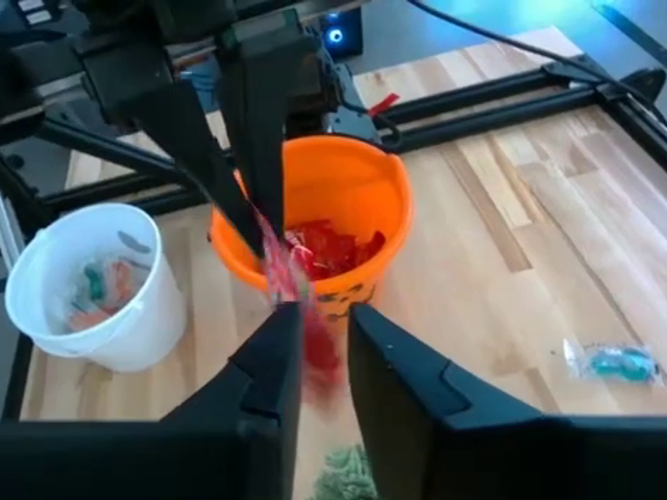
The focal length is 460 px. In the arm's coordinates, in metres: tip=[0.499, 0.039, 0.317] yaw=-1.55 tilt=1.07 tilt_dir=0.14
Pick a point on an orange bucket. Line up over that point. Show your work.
Orange bucket: at (327, 247)
Going straight down, the gripper lands: below the image
Offset right in the image ≈ -0.027 m
Offset up in the image ≈ 0.232 m
Image right, in the arm's axes = (cos(yaw), sin(yaw)) = (cos(-1.55), sin(-1.55)) = (0.021, -1.000)
Image up, in the arm's axes = (-sin(yaw), cos(yaw)) = (1.000, 0.021)
Move = offset right × image right + offset up × image up = -0.027 × (0.021, -1.000) + 0.232 × (1.000, 0.021) = (0.231, 0.032) m
New position = tip + move = (0.499, 0.039) + (0.231, 0.032) = (0.730, 0.071) m
Length of the move = √(0.231² + 0.032²) = 0.233 m
Lined up already (within 0.02 m)? 0.233 ≥ 0.02, so no
